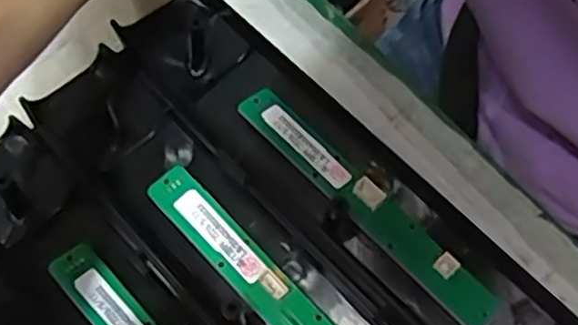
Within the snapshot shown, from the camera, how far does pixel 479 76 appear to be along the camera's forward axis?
0.452m

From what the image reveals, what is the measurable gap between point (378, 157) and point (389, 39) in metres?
0.302

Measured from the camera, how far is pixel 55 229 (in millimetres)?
317

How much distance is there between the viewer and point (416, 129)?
1.046 feet

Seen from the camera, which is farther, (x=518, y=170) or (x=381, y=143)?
(x=518, y=170)

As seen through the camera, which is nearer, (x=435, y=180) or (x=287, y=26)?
(x=435, y=180)

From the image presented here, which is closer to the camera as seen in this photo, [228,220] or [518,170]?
[228,220]

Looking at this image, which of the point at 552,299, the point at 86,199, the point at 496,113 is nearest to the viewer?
the point at 552,299

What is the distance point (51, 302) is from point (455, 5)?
0.371 meters

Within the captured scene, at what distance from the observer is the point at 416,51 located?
557 mm

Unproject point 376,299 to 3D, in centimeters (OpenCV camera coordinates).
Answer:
(3.6, 5.7, 29.2)

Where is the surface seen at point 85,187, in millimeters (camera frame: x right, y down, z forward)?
(-91, 11, 317)

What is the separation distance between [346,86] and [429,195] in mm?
65

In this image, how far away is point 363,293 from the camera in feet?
0.962

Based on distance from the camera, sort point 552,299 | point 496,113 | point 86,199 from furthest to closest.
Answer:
point 496,113 > point 86,199 > point 552,299

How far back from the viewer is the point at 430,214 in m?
0.295

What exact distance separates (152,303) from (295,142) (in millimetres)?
98

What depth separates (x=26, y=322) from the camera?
0.297 m

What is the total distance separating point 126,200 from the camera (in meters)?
0.322

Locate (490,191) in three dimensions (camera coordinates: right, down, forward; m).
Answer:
(0.088, 0.013, 0.306)

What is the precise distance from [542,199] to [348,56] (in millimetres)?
199

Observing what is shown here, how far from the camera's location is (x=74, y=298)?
296 millimetres

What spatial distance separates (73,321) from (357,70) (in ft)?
0.554
